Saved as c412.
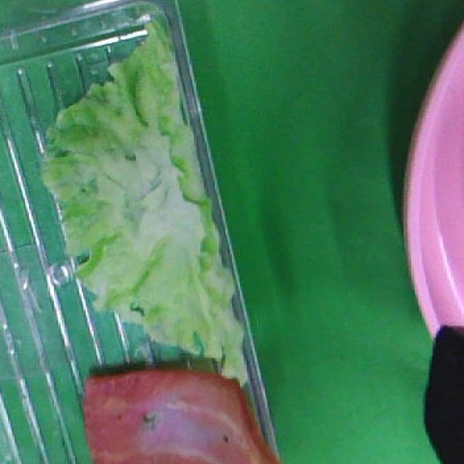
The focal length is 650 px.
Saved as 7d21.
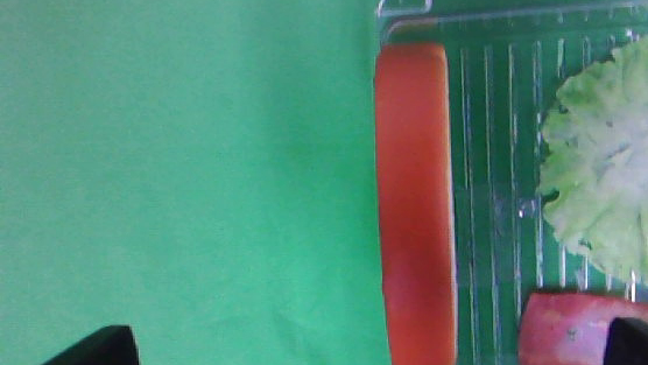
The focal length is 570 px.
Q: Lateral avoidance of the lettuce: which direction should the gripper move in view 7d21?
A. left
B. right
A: A
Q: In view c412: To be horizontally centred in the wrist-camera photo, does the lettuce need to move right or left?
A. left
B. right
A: B
